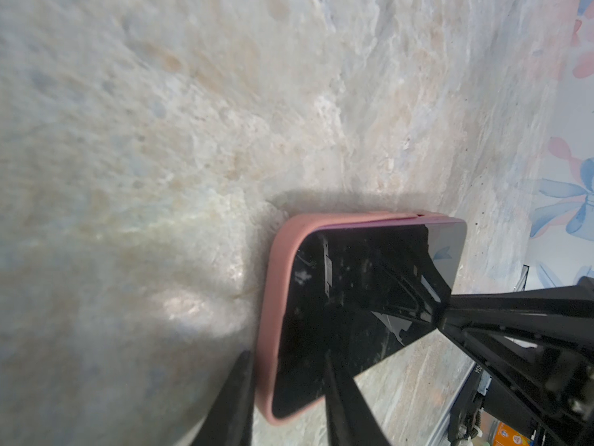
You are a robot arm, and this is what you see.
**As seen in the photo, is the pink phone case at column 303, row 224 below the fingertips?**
nope

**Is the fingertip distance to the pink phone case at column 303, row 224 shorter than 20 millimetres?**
nope

